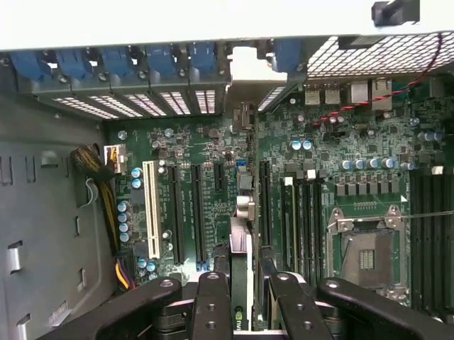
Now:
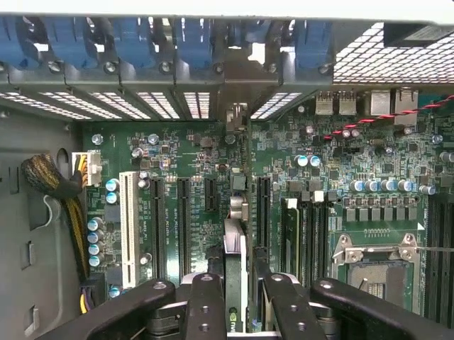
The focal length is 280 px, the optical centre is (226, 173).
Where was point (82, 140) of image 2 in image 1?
[109, 137]
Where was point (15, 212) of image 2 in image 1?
[67, 192]
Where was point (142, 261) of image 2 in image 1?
[164, 236]
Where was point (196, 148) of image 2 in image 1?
[205, 139]
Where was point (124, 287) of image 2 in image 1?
[150, 258]
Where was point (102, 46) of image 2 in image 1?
[136, 60]
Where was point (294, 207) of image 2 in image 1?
[290, 184]
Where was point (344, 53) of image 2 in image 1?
[318, 54]
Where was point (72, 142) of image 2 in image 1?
[101, 138]
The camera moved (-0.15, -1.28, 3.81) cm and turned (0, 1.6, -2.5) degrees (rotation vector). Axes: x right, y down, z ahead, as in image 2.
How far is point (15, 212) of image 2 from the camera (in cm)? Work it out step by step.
Match in image 1: (67, 192)
Lens distortion: small
Without the rotation = (67, 192) rotated by (0, -1.6, 2.5) degrees = (56, 185)
Parallax in x = 56 − 15 = 41 px
Pixels from centre = 56 − 226 = -170 px
Depth = (focal length × move right − pixels from centre × move ahead) ÷ parallax = (280 × (-0.15) − (-170) × 3.81) ÷ 41 = (-42 − (-647.7)) ÷ 41 = 605.7 ÷ 41 = 14.8 cm
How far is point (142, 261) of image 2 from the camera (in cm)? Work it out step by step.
Match in image 1: (164, 236)
Lens distortion: small
Without the rotation = (164, 236) rotated by (0, -1.6, 2.5) degrees = (153, 233)
Parallax in y = 233 − 261 = -28 px
Pixels from centre = 233 − 173 = 60 px
Depth = (focal length × move down − pixels from centre × move ahead) ÷ parallax = (280 × (-1.28) − 60 × 3.81) ÷ (-28) = (-358.4 − 228.6) ÷ (-28) = -587 ÷ (-28) = 21.0 cm
